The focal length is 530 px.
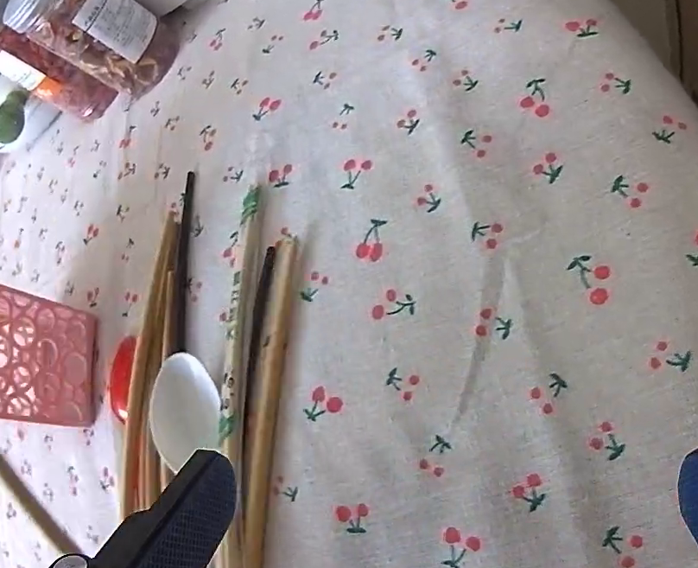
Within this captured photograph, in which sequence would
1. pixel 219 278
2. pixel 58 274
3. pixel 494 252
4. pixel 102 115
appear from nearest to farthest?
pixel 494 252
pixel 219 278
pixel 58 274
pixel 102 115

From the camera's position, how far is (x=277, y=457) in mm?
206

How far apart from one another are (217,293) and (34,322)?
113mm

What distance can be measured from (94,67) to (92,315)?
158mm

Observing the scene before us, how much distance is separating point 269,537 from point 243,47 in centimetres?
26.1

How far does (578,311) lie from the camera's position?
15.9 centimetres

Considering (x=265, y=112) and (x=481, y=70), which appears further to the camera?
(x=265, y=112)

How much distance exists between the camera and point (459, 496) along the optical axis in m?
0.16

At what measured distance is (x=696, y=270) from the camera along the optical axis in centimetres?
14.0

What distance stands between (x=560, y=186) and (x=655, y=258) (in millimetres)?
43

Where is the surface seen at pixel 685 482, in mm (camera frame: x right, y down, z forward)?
(70, 43, 91)

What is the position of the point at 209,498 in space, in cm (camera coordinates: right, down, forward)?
(-3.0, 4.3, 10.0)

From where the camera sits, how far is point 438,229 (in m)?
0.20

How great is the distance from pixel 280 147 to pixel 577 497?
199mm

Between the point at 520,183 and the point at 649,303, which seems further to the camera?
the point at 520,183

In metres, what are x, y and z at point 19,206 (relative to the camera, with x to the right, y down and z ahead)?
(-0.293, -0.068, 0.399)

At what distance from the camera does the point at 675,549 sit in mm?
121

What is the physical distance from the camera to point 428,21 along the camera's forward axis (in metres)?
0.23

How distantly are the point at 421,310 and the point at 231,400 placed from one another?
0.292 feet

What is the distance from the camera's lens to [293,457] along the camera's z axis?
20.2 cm

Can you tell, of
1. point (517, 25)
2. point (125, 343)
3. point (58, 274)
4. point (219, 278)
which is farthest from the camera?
point (58, 274)

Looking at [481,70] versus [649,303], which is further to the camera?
[481,70]

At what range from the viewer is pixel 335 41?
25.5 centimetres
